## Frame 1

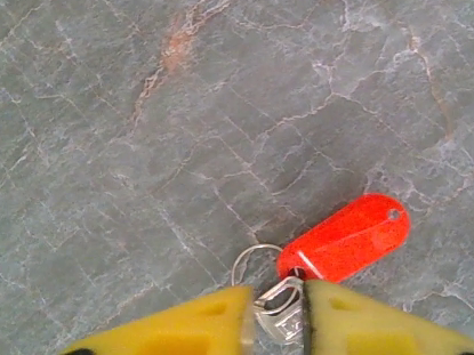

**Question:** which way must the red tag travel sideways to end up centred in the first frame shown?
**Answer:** left

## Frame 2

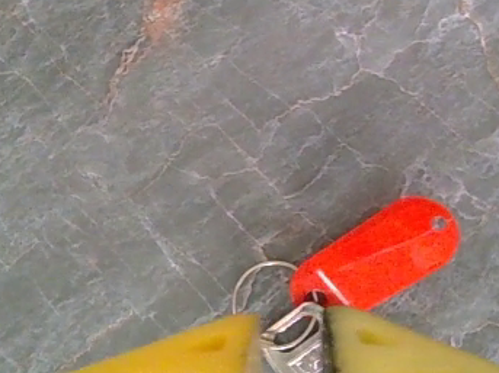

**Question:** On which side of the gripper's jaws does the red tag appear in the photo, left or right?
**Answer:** right

